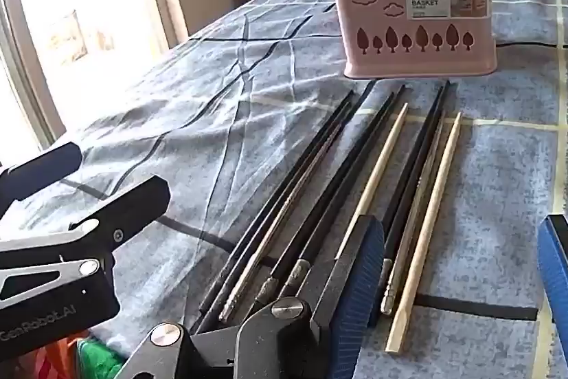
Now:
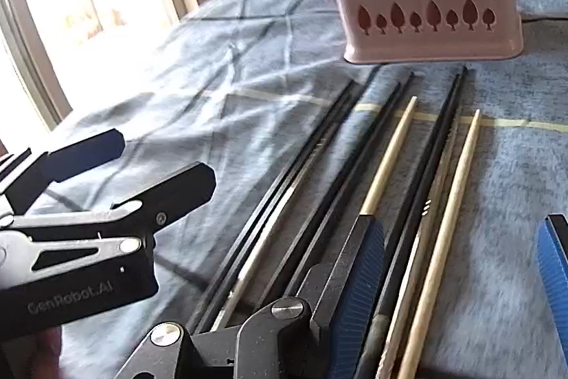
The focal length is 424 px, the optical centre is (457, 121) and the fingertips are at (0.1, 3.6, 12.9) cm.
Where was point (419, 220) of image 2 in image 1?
[413, 192]
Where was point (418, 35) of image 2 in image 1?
[408, 54]
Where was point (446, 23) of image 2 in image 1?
[432, 45]
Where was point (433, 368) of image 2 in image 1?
[427, 295]
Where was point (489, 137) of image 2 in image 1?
[468, 133]
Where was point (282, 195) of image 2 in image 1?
[296, 178]
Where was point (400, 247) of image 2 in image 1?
[398, 214]
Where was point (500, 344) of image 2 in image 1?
[480, 276]
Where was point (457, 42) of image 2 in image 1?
[440, 60]
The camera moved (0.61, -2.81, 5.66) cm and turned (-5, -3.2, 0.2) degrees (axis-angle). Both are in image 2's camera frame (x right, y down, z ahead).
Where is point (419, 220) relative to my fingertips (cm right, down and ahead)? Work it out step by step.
In image 1: (413, 192)
Lens distortion: small
Corrected for the turn = (413, 192) rotated by (5, 3.2, -0.2) degrees = (437, 154)
Parallax in y = 154 - 220 = -66 px
Pixels from centre = 154 - 121 = 33 px
Depth = (focal length * move down - pixels from centre * move ahead) / parallax = (424 * (-2.81) - 33 * 5.66) / (-66) = (-1191.44 - 186.78) / (-66) = -1378.22 / (-66) = 20.9 cm
Right of the camera = (x - centre x) * depth / focal length = (419 - 457) * 20.9 / 424 = -1.9 cm
Down from the camera = (y - centre y) * depth / focal length = (220 - 121) * 20.9 / 424 = 4.9 cm
From the fingertips = (right, down, depth) - fingertips = (-1.9, 4.9, 20.9) - (0.1, 3.6, 12.9) = (-2.0, 1.3, 8.0) cm
Between the fingers? no
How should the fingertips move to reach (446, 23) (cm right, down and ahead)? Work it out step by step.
In image 1: (432, 45)
Lens distortion: small
Corrected for the turn = (432, 45) rotated by (5, 3.2, -0.2) degrees = (455, 6)
Parallax in y = 6 - 23 = -17 px
Pixels from centre = 6 - 121 = -115 px
Depth = (focal length * move down - pixels from centre * move ahead) / parallax = (424 * (-2.81) - (-115) * 5.66) / (-17) = (-1191.44 - (-650.9)) / (-17) = -540.54 / (-17) = 31.8 cm
Right of the camera = (x - centre x) * depth / focal length = (446 - 457) * 31.8 / 424 = -0.8 cm
Down from the camera = (y - centre y) * depth / focal length = (23 - 121) * 31.8 / 424 = -7.4 cm
From the fingertips = (right, down, depth) - fingertips = (-0.8, -7.4, 31.8) - (0.1, 3.6, 12.9) = (-0.9, -11.0, 18.9) cm
Between the fingers? no
